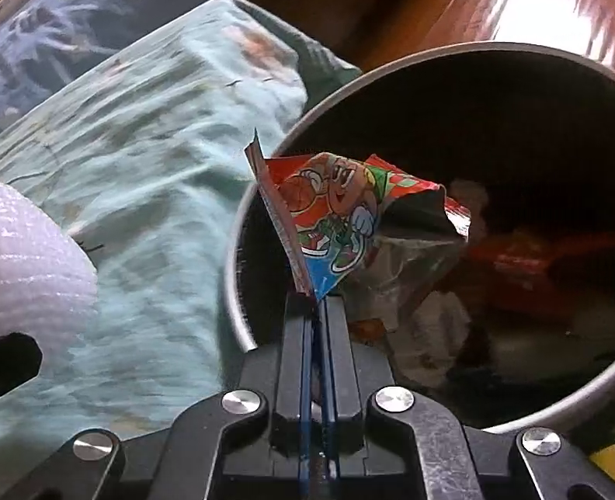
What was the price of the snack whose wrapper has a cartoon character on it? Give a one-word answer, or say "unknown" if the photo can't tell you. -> Unknown
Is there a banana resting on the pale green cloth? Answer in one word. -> No
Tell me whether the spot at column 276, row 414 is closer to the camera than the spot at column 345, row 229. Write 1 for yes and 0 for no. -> 1
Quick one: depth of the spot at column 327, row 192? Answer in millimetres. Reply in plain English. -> 118 millimeters or so.
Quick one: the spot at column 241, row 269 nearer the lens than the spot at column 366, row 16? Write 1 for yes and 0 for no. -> 1
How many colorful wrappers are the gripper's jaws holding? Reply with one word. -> One
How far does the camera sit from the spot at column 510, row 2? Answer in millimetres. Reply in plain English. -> I'd estimate 983 millimeters.
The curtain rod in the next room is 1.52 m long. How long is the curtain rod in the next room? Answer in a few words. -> 1.52 m long
